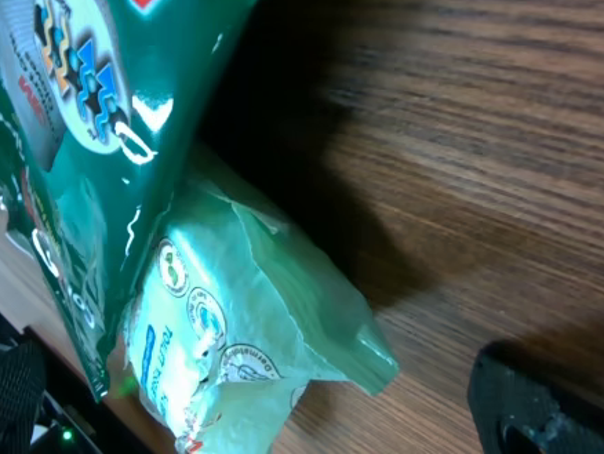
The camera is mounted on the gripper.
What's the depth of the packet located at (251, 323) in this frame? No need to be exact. 0.09 m
